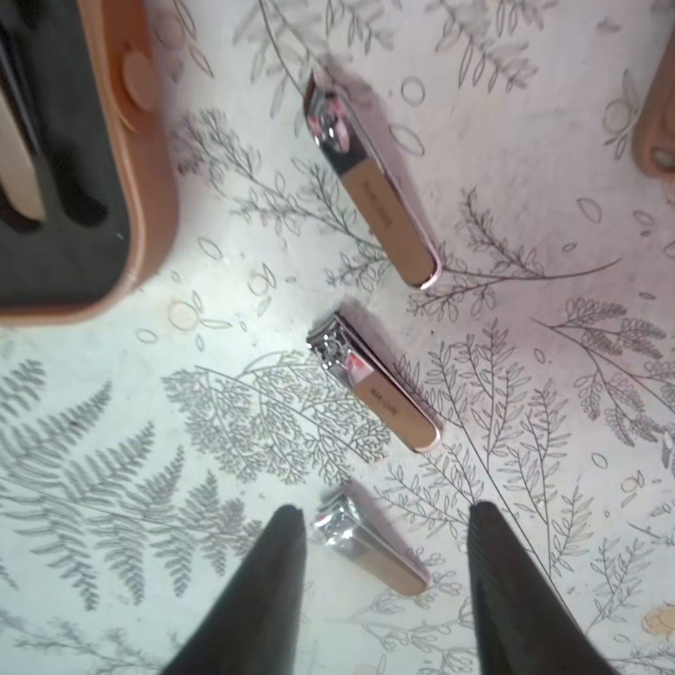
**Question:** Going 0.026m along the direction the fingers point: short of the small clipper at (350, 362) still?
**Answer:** yes

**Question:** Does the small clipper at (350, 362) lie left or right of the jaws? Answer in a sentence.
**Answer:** To bring the tool in line with the small clipper at (350, 362), nudge it left.

